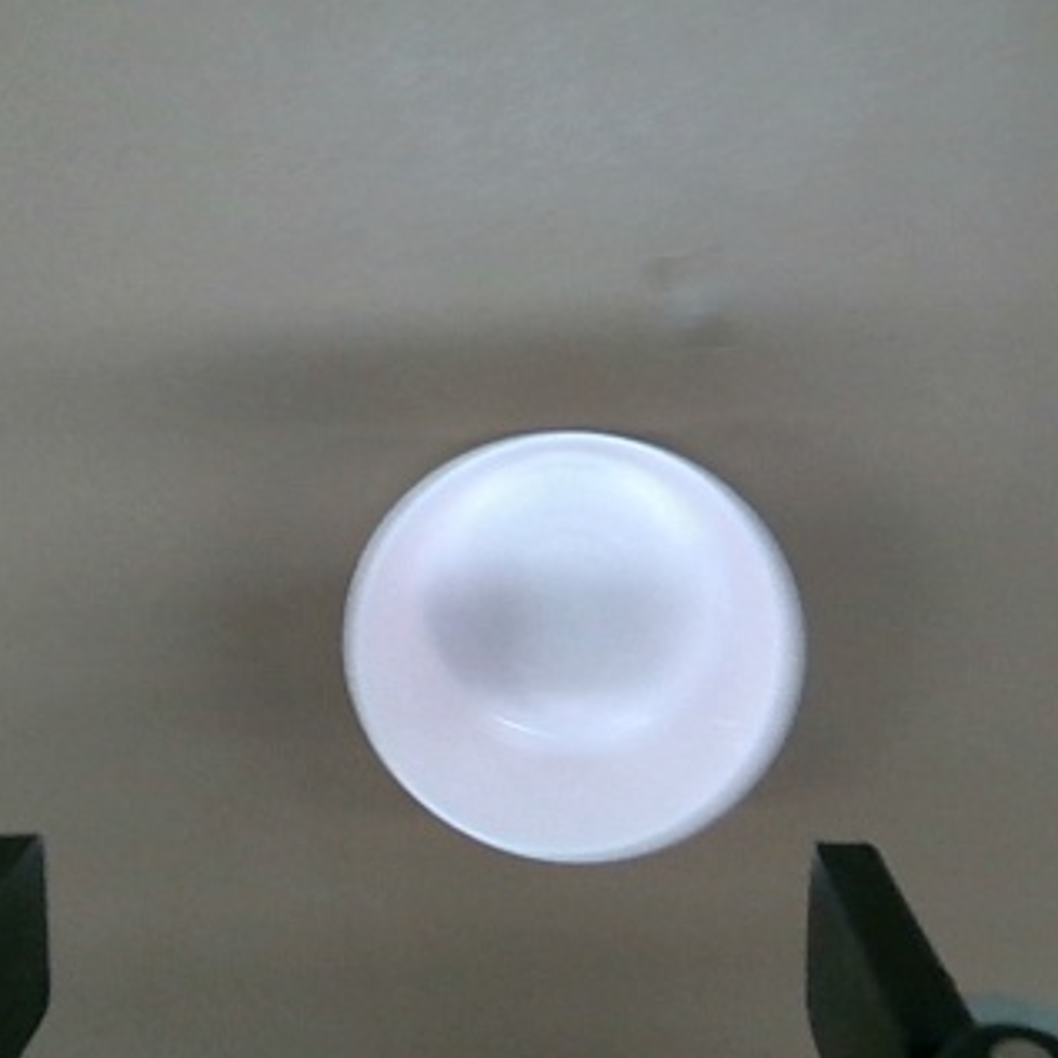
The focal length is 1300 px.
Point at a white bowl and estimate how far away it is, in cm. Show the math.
Position in the image: (575, 612)
Edge pixels: (345, 645), (802, 645)
Size in pixels = 802 - 345 = 457 px
Physical size ≈ 13.0 cm
Depth = focal length × physical size / size in pixels = 1300 × 13.0 / 457 = 37.0 cm
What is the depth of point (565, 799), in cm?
38.3
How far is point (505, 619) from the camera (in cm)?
39.2
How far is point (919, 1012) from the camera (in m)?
0.114
